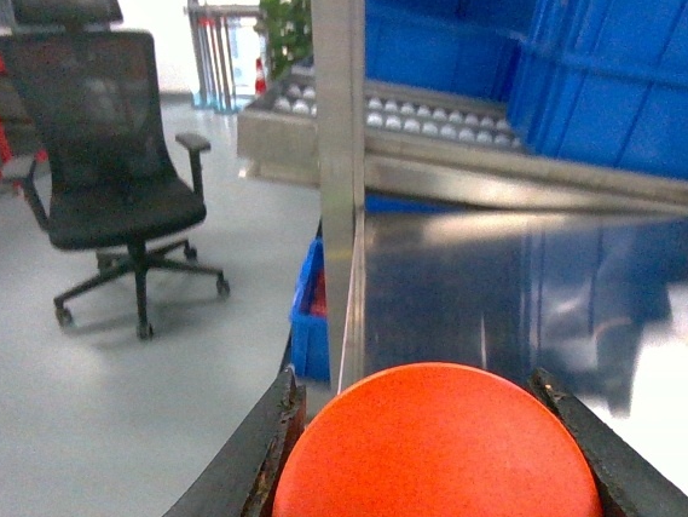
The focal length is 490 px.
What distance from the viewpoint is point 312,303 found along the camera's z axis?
108.4cm

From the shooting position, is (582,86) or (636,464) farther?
(582,86)

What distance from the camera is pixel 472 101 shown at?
115.2cm

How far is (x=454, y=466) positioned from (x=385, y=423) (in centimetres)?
1.1

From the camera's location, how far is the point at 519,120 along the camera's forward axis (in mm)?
941

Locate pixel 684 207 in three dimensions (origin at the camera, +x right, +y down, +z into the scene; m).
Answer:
(0.535, -0.081, 0.730)

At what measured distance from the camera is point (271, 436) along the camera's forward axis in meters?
0.073

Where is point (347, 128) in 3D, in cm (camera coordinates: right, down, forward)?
(0.6, -18.0, 68.4)

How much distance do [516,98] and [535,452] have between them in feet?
3.423

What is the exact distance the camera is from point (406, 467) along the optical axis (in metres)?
0.064

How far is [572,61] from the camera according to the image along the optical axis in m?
0.706

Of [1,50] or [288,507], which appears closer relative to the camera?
[288,507]

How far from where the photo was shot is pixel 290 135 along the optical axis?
2.433 ft

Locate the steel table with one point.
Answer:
[518, 281]

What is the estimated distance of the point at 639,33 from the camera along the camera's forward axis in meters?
0.687

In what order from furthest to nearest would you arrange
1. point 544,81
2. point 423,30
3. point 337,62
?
point 423,30 > point 544,81 > point 337,62

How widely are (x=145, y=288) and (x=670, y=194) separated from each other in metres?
1.707

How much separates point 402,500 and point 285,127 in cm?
71.8
